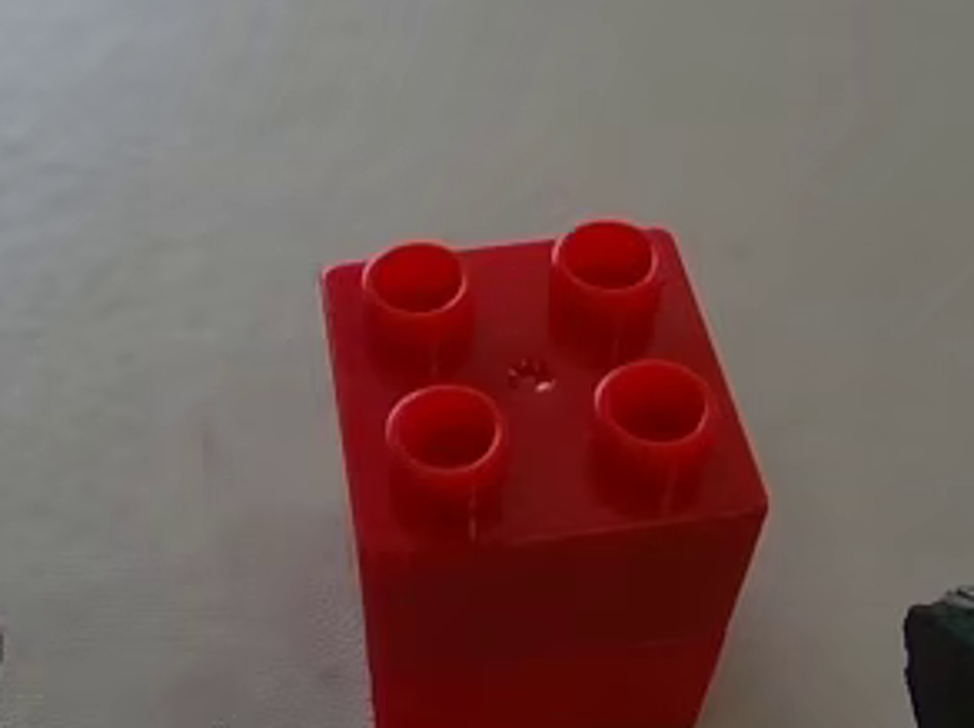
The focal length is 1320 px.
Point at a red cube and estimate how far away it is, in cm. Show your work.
Position in the image: (556, 500)
Opposite edges: (352, 511), (752, 464)
Apparent size = sqrt((752 - 352)^2 + (511 - 464)^2) = 403 px
Physical size ≈ 3.2 cm
Depth = focal length * physical size / apparent size = 1320 * 3.2 / 403 = 10.5 cm
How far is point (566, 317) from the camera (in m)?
0.112
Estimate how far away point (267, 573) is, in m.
0.140
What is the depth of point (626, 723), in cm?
12.5
